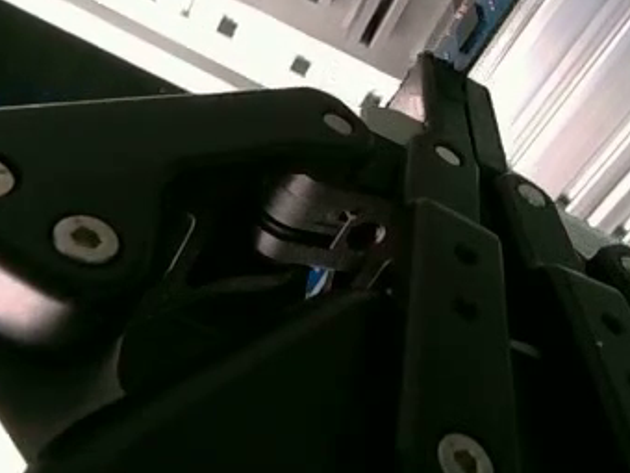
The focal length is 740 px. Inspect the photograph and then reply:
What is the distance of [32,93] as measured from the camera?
129.2 centimetres

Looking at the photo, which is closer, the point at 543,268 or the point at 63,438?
the point at 63,438

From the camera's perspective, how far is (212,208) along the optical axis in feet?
0.35

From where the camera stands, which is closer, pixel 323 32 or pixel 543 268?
pixel 543 268

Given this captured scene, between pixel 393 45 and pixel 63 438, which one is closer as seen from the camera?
pixel 63 438

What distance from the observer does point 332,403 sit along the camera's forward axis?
0.252 feet

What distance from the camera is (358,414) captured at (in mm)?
77

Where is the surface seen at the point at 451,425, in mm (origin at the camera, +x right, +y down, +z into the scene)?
(13, 18, 72)

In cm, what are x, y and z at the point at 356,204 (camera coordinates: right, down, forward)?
(0.7, -0.5, 11.4)

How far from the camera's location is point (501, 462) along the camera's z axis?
71mm

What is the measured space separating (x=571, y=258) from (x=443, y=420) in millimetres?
54

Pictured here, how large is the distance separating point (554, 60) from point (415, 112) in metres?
0.22

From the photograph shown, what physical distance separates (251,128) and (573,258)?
0.183 feet

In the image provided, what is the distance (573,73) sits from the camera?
34.0 cm

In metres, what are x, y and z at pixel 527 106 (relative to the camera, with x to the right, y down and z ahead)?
(0.106, -0.065, 0.354)

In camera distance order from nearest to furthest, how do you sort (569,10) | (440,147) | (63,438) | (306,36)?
(63,438)
(440,147)
(569,10)
(306,36)

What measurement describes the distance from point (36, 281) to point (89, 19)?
316 mm

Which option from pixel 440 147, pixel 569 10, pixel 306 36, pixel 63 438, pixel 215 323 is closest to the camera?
pixel 63 438

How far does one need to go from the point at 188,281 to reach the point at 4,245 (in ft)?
0.11

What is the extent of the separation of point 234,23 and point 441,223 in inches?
10.92

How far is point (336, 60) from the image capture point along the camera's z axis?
1.160 feet

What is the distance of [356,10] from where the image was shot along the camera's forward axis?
312 mm

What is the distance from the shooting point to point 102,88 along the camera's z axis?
1271mm
